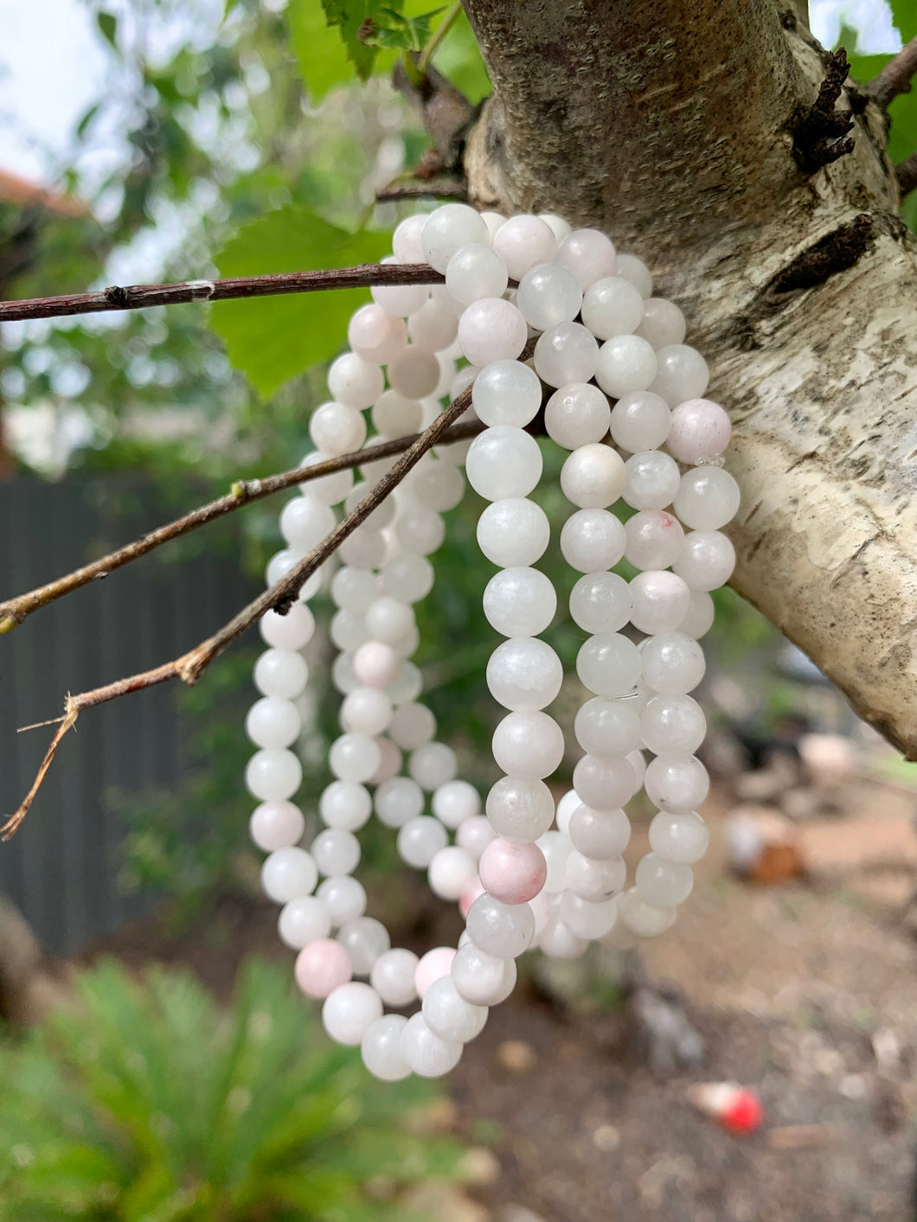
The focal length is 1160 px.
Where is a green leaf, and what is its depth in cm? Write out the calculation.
Location: (293, 316)
Edges: (252, 384), (323, 220)
Size in pixels = sqrt((323 - 252)^2 + (384 - 220)^2) = 179 px
Real size ≈ 2.6 cm
Depth = focal length * real size / size in pixels = 1160 * 2.6 / 179 = 16.8 cm
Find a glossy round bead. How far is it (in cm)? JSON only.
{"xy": [523, 674], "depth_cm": 12.3}
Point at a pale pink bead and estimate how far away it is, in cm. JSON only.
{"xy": [512, 870], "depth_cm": 12.5}
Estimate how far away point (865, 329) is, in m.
0.13
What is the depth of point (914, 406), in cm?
12.3
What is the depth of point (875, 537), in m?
0.12
